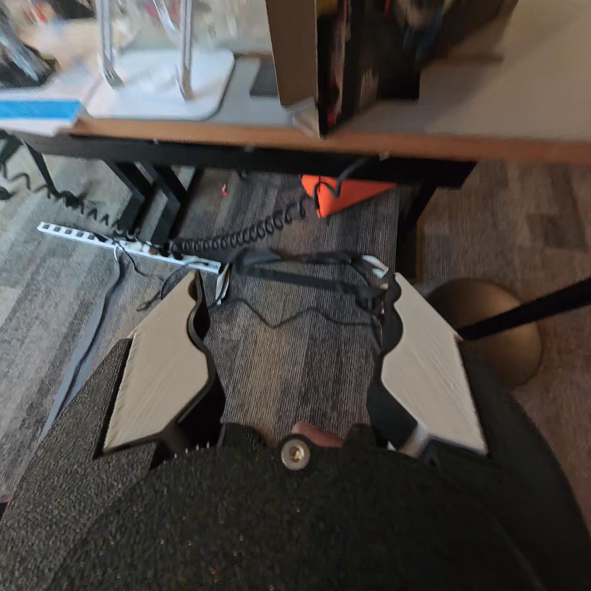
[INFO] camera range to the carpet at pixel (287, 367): 34.9 in.
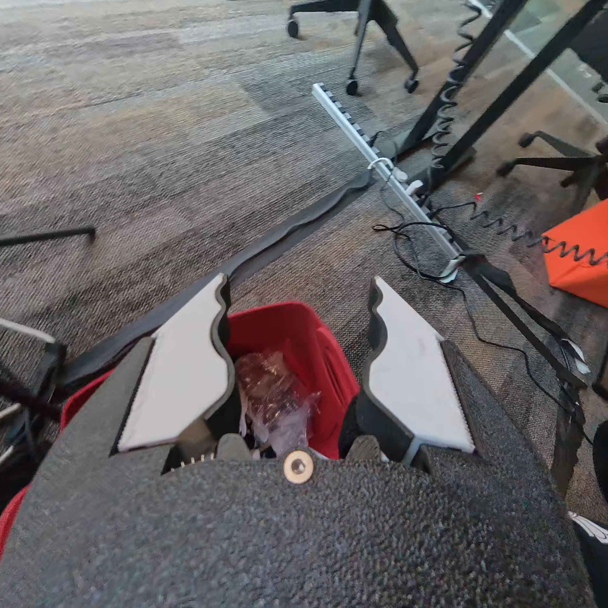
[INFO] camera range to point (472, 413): 2.6 in.
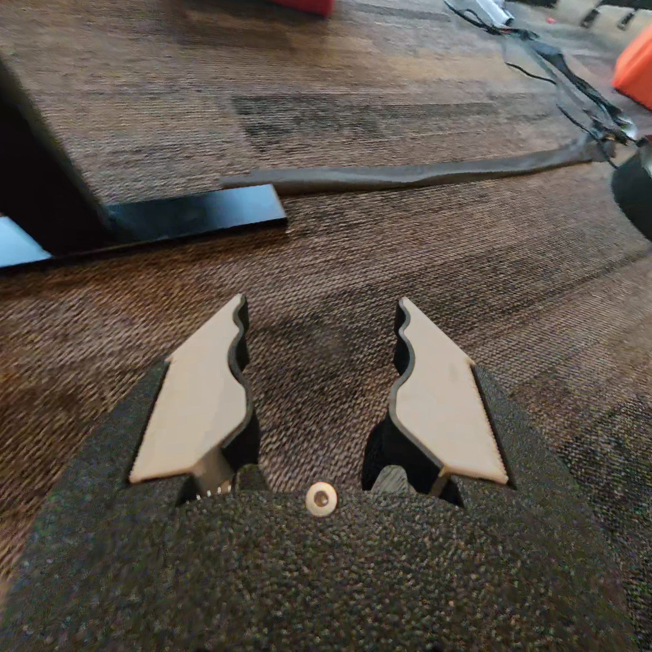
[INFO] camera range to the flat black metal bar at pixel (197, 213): 16.2 in.
